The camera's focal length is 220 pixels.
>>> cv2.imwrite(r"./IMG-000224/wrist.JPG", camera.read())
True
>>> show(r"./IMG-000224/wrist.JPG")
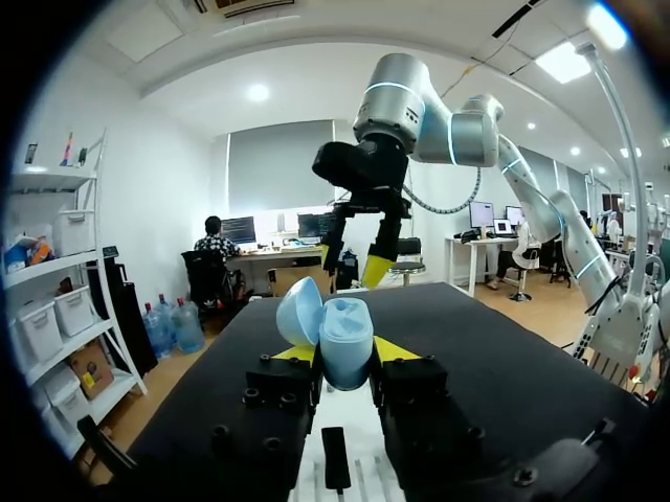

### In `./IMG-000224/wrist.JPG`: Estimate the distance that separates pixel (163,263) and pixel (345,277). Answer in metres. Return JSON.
{"answer_m": 2.08}

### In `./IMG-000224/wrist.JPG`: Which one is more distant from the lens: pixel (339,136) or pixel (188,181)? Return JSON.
{"answer": "pixel (339,136)"}

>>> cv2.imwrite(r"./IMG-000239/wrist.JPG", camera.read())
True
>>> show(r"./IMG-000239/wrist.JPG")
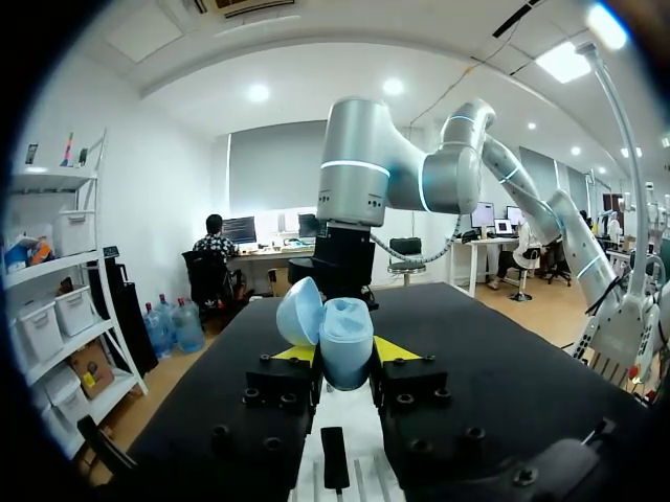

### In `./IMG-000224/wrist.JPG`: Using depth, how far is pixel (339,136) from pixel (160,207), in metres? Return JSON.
{"answer_m": 2.43}

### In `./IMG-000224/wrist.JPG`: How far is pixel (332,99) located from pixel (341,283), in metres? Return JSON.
{"answer_m": 2.22}

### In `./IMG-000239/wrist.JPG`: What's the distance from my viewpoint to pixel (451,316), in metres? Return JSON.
{"answer_m": 0.47}

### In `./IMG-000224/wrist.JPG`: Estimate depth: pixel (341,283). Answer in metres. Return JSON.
{"answer_m": 2.52}

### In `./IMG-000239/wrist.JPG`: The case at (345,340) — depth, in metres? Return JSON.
{"answer_m": 0.09}

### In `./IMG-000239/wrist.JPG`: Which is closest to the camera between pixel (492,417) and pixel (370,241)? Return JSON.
{"answer": "pixel (492,417)"}

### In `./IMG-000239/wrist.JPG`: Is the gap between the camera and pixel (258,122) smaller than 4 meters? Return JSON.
{"answer": true}

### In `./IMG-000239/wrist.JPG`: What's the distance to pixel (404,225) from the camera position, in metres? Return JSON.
{"answer_m": 2.89}

